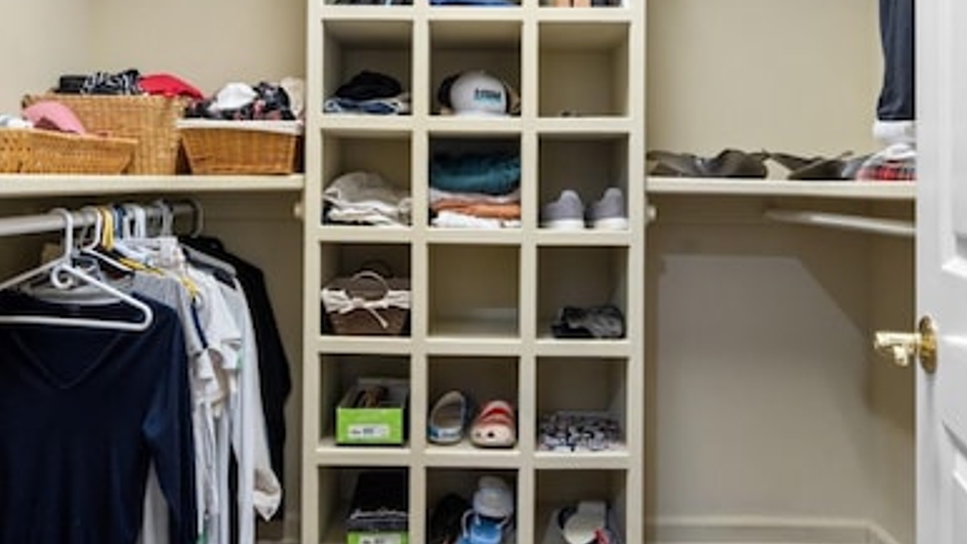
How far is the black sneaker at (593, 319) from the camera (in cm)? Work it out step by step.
Opposite edges: (551, 324), (626, 324)
Actual size across the view: about 19.5 cm
Size in pixels = 626 - 551 = 75 px
Focal length: about 730 px
Distance from the camera = focal length * actual size / size in pixels = 730 * 19.5 / 75 = 189.8 cm
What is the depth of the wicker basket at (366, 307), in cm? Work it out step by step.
Opposite edges: (320, 304), (411, 304)
Actual size across the view: about 22.8 cm
Size in pixels = 411 - 320 = 91 px
Distance from the camera = focal length * actual size / size in pixels = 730 * 22.8 / 91 = 182.9 cm
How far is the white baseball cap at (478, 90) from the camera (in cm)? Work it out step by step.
Opposite edges: (436, 93), (518, 96)
Actual size across the view: about 21.3 cm
Size in pixels = sqrt((518 - 436)^2 + (96 - 93)^2) = 82 px
Distance from the camera = focal length * actual size / size in pixels = 730 * 21.3 / 82 = 189.6 cm
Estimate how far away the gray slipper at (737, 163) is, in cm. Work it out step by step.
Opposite edges: (705, 162), (766, 165)
Actual size across the view: about 15.6 cm
Size in pixels = sqrt((766 - 705)^2 + (165 - 162)^2) = 61 px
Distance from the camera = focal length * actual size / size in pixels = 730 * 15.6 / 61 = 186.7 cm
